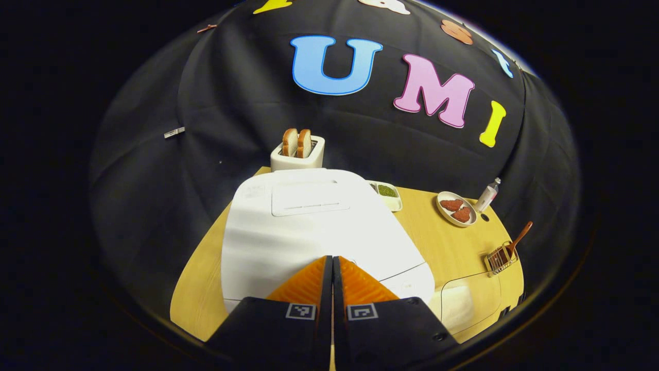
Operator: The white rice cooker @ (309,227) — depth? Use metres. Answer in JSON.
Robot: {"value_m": 0.204}
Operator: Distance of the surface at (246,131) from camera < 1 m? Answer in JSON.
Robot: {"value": true}
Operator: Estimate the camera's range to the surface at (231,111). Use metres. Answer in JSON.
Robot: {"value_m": 0.500}
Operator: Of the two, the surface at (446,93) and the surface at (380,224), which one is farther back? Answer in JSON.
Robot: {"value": "surface at (446,93)"}
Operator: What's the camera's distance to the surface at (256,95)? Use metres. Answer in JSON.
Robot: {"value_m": 0.473}
